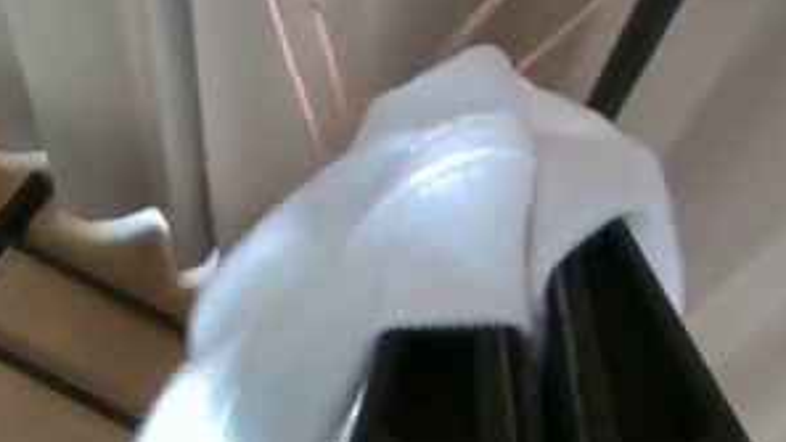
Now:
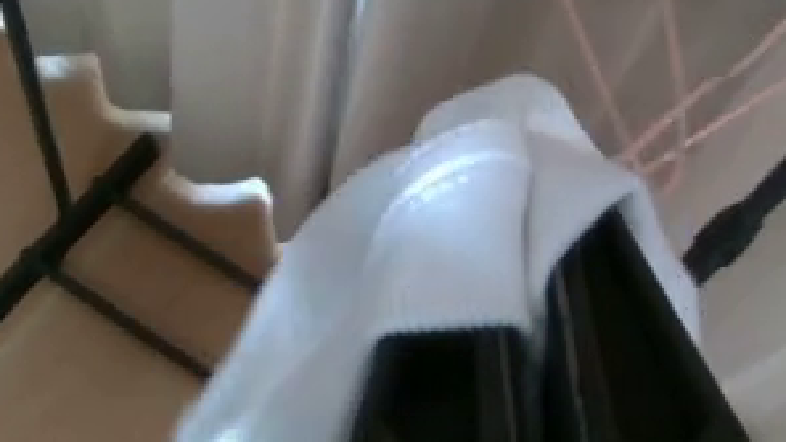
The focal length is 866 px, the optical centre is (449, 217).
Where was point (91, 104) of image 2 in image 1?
out of view
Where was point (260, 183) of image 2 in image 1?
[156, 213]
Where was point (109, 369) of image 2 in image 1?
[14, 417]
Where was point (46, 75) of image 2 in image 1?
out of view
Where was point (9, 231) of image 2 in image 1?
out of view
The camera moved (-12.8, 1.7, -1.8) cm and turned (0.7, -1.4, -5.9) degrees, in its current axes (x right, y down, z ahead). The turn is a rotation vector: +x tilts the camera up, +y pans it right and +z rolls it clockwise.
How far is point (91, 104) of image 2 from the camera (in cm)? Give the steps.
Same point in image 1: out of view, so can't triangulate
Estimated depth ≈ 151.9 cm
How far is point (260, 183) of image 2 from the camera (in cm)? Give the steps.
Same point in image 1: (156, 213)
Lens distortion: small
Corrected for the turn = (156, 213) rotated by (-0.7, 1.4, 5.9) degrees = (181, 195)
Parallax in x = 181 - 260 = -79 px
Pixels from centre = 181 - 449 = -268 px
Depth = (focal length * move right - pixels from centre * move ahead) / parallax = (866 * (-12.8) - (-268) * (-1.8)) / (-79) = (-11084.8 - 482.4) / (-79) = -11567.2 / (-79) = 146.4 cm
